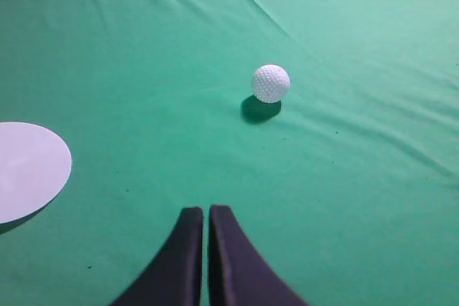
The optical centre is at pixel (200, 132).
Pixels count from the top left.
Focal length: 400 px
Compute the position of the ball relative to the camera in millimetres. Axis convention: x forward, y left, z up. Answer: (398, -71, 52)
